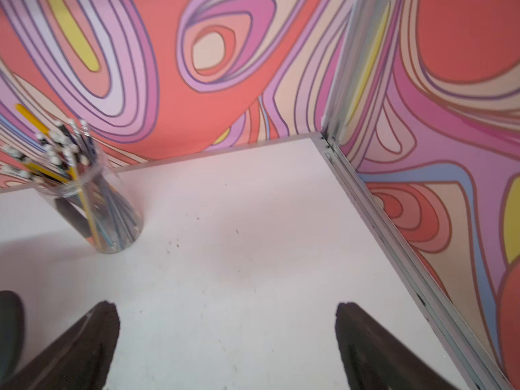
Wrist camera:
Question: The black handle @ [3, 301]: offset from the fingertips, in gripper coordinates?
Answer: left by 7.9 inches, down by 3.4 inches and forward by 2.8 inches

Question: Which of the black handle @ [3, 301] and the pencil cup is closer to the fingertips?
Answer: black handle

